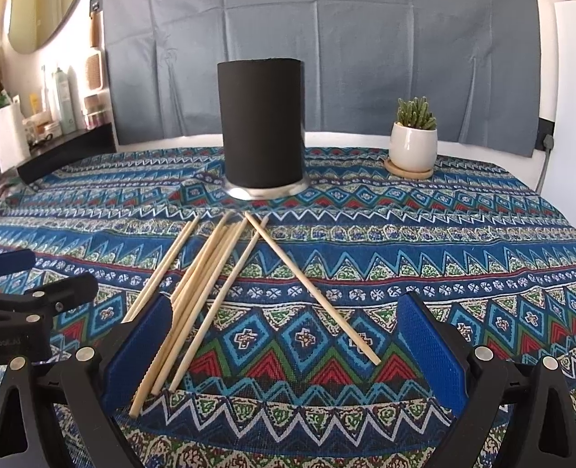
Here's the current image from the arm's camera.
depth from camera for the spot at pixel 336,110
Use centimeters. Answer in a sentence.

The spot at pixel 336,110 lies at roughly 56 centimeters from the camera.

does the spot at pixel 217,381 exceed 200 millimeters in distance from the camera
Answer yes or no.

no

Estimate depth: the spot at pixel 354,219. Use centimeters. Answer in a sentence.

Measured from the camera, the spot at pixel 354,219 is 28 centimeters away.

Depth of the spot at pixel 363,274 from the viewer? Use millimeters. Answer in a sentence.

The distance between the lens and the spot at pixel 363,274 is 214 millimeters.

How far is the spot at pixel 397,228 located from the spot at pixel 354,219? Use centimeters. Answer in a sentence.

The segment joining the spot at pixel 397,228 and the spot at pixel 354,219 has a length of 5 centimeters.

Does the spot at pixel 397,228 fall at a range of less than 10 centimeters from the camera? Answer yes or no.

no

